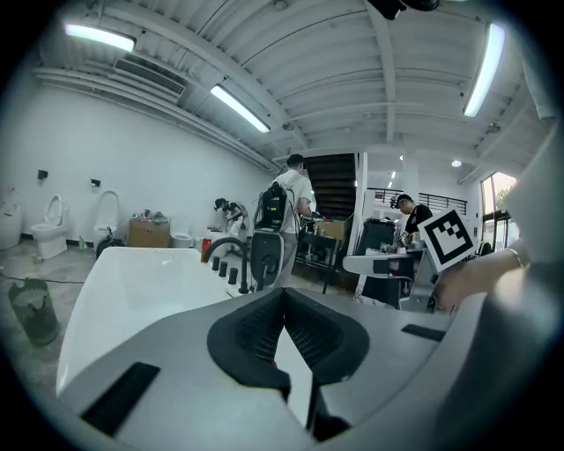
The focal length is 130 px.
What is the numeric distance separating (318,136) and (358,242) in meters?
3.29

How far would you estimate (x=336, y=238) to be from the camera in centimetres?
310.8

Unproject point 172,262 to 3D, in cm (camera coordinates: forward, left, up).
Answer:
(112.6, 114.0, -42.7)

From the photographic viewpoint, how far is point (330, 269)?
8.735ft

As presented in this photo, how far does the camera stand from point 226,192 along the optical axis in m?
4.17

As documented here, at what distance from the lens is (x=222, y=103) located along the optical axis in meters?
2.47

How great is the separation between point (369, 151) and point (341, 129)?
0.97 meters

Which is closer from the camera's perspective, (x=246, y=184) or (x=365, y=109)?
(x=365, y=109)

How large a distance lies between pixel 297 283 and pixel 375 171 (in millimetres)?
5899

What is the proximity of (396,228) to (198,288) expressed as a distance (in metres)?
4.20

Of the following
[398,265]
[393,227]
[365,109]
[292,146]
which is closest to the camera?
[398,265]

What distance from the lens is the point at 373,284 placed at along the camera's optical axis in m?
2.07

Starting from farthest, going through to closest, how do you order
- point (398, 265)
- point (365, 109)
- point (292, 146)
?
point (292, 146)
point (365, 109)
point (398, 265)

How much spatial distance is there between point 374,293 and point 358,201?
2301mm

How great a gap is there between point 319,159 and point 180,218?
15.041 feet

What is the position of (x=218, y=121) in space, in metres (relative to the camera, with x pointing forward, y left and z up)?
(3.150, 1.878, 2.972)

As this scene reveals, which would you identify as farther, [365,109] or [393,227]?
[393,227]

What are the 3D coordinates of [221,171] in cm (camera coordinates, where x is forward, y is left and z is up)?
(390.9, 192.8, 162.2)

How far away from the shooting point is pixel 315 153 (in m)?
3.85

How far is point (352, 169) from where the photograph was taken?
154.74 inches

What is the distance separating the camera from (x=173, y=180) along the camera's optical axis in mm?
2802

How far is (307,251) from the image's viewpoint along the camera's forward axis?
342.3 cm

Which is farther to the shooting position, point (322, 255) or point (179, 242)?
point (322, 255)
